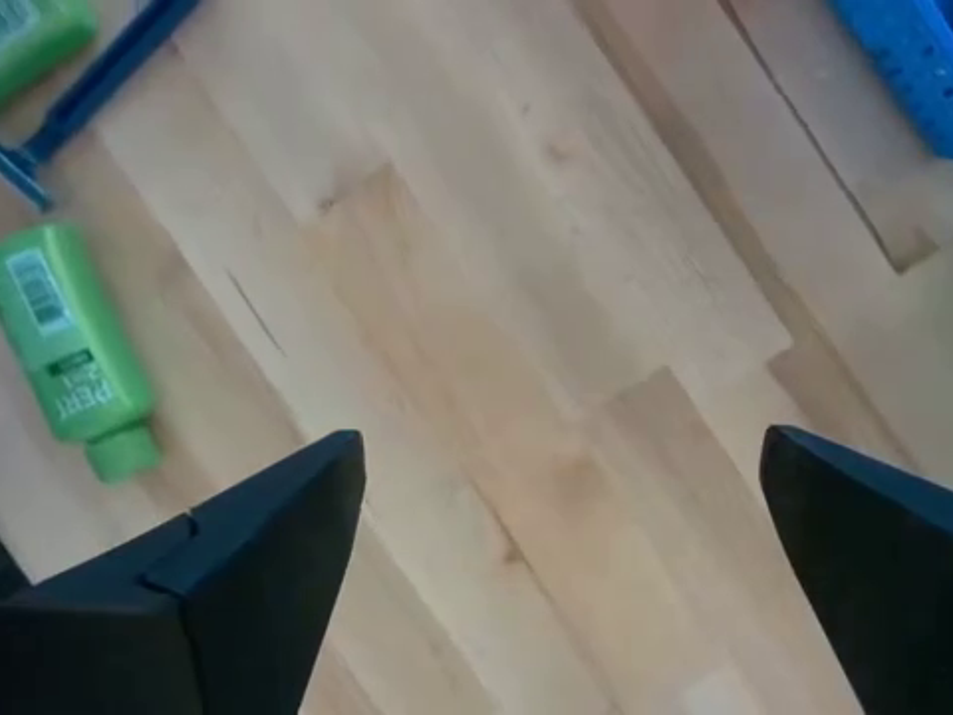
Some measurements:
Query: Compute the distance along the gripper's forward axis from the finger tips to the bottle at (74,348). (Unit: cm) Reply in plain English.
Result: In the pointing direction, the distance still to close between the jaws and the bottle at (74,348) is 12.4 centimetres.
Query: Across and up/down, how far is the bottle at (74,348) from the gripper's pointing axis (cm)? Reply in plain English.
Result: Aligning the claw with the bottle at (74,348) in the gripper's own frame takes 17.4 centimetres to the left and 2.3 centimetres down.
